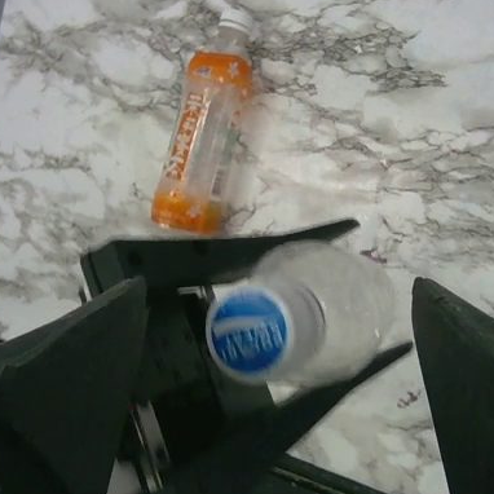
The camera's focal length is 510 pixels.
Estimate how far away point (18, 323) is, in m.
0.606
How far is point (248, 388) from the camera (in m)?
0.241
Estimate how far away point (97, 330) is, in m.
0.114
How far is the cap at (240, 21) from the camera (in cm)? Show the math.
Actual span ~ 3.0 cm
Edge pixels: (221, 15), (252, 25)
Span in pixels = sqrt((252 - 221)**2 + (25 - 15)**2) = 33 px
Depth = focal length * actual span / span in pixels = 510 * 3.0 / 33 = 46.4 cm
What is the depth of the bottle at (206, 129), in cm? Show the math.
Actual span ~ 21.6 cm
Edge pixels: (184, 229), (233, 9)
Span in pixels = sqrt((233 - 184)**2 + (229 - 9)**2) = 225 px
Depth = focal length * actual span / span in pixels = 510 * 21.6 / 225 = 49.0 cm
